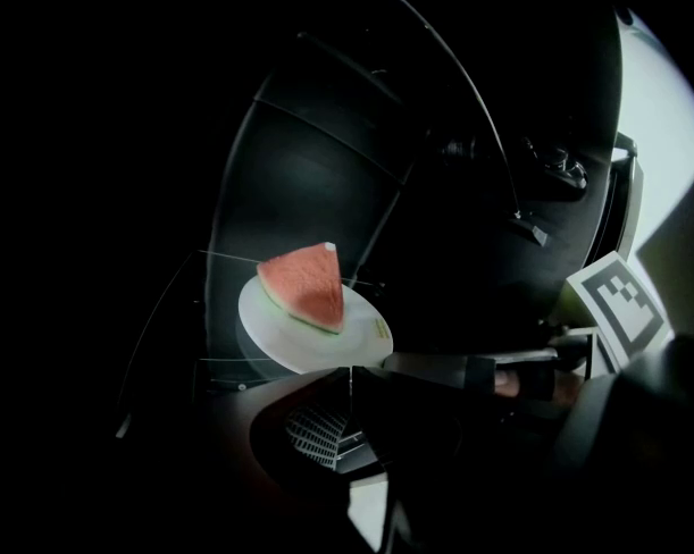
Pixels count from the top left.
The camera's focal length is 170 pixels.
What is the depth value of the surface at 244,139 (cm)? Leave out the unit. 17
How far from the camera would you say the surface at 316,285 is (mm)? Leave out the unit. 136
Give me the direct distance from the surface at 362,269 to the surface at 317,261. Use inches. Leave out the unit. 9
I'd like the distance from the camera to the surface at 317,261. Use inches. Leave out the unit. 5
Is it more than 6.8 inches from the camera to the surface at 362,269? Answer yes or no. yes
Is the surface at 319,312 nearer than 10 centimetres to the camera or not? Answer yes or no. no
